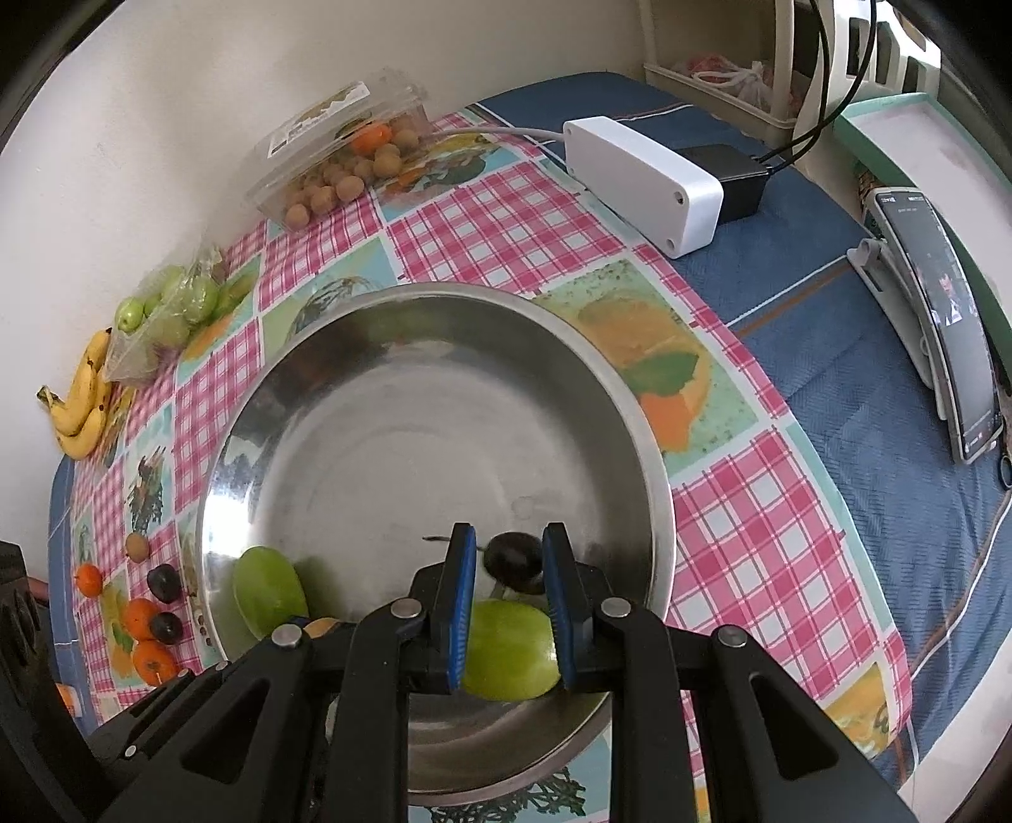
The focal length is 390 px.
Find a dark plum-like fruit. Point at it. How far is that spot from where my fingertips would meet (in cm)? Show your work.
Where the fingertips would meet: pixel (507, 541), depth: about 12.9 cm
Dark plum-like fruit: pixel (514, 556), depth: about 13.1 cm
Ahead = object depth - fingertip depth = 13.1 - 12.9 = 0.2 cm
Right of the fingertips: about 0.3 cm
Down from the fingertips: about 0.6 cm
Distance = sqrt(ahead^2 + right^2 + down^2) = sqrt(0.2^2 + 0.3^2 + 0.6^2) = 0.7 cm
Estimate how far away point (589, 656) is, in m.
0.067
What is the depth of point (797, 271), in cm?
16.3
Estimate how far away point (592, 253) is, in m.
0.196
